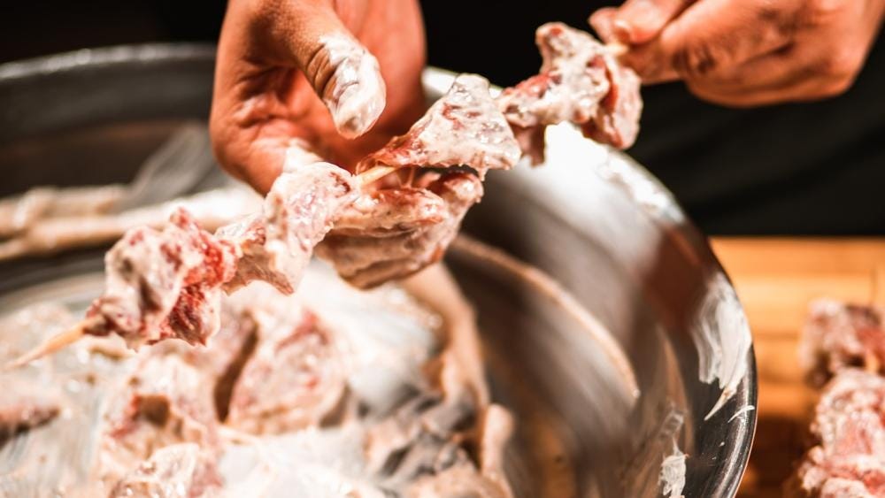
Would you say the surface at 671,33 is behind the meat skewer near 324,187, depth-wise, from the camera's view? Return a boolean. True
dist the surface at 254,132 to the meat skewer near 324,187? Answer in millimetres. 100 mm
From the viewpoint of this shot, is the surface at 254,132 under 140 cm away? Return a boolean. True
